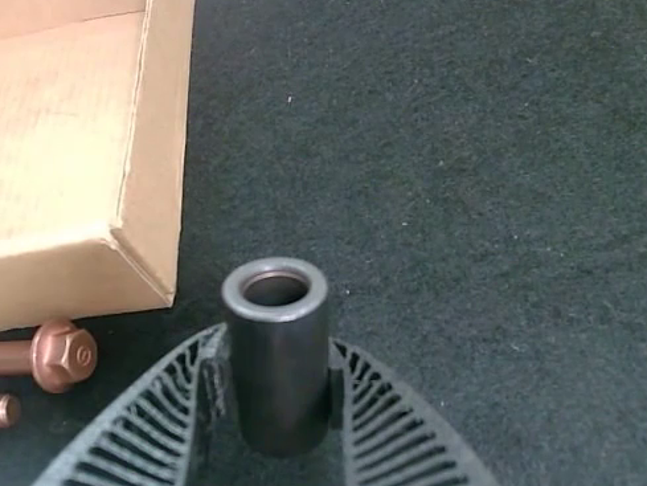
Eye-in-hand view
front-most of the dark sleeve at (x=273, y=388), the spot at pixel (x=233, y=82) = the dark sleeve at (x=273, y=388)
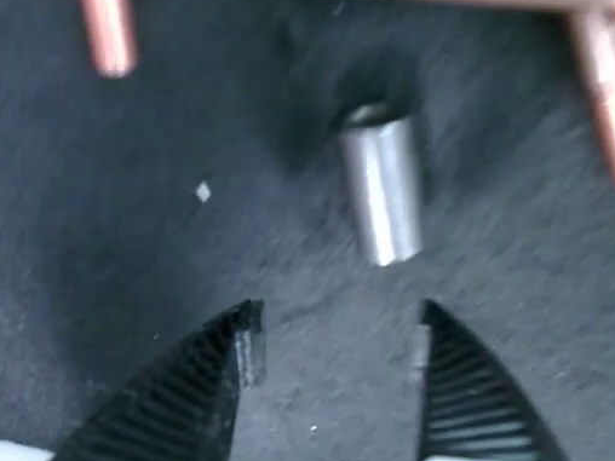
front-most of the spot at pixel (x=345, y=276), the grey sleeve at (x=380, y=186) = the grey sleeve at (x=380, y=186)
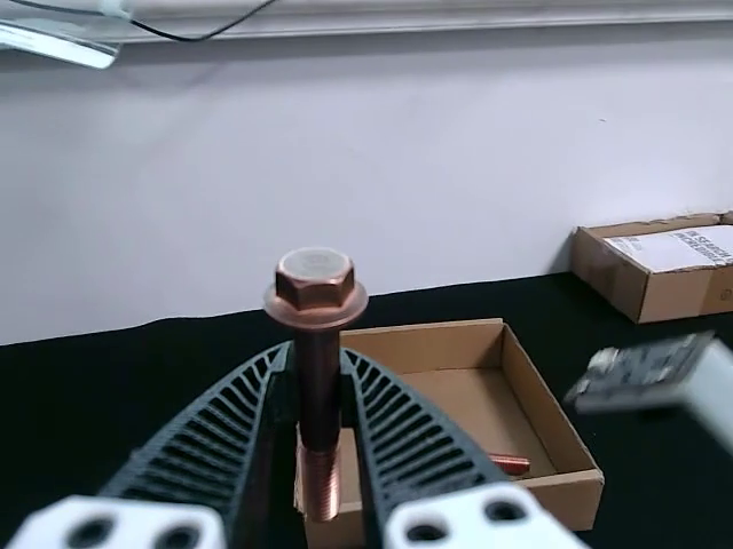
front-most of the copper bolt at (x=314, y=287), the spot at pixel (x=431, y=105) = the copper bolt at (x=314, y=287)
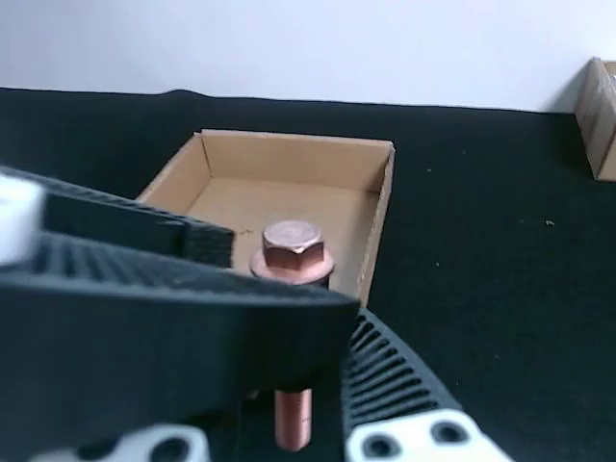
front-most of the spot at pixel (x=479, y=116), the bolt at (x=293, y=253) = the bolt at (x=293, y=253)
